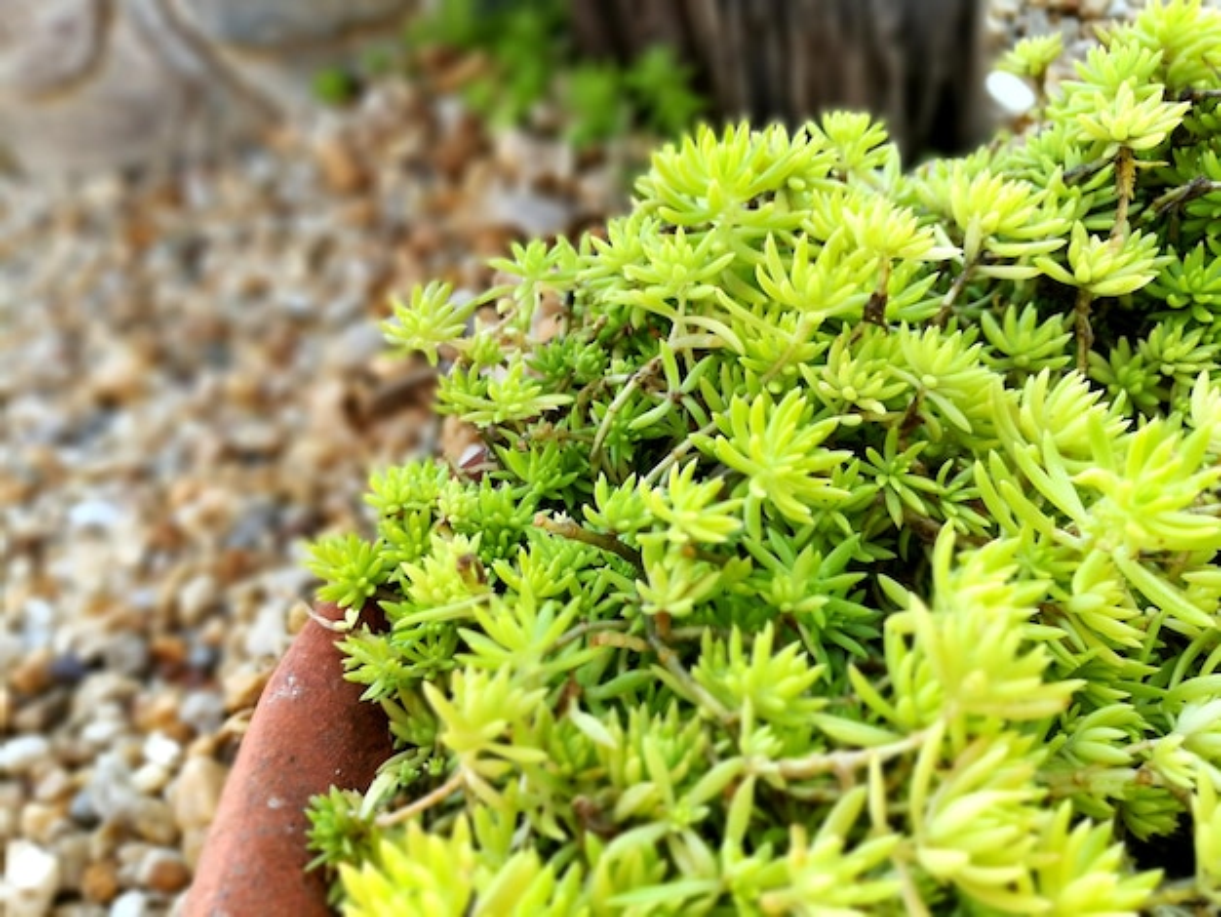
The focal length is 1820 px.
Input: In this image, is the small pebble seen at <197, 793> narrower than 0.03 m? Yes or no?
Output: yes
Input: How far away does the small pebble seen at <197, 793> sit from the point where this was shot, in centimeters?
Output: 52.1
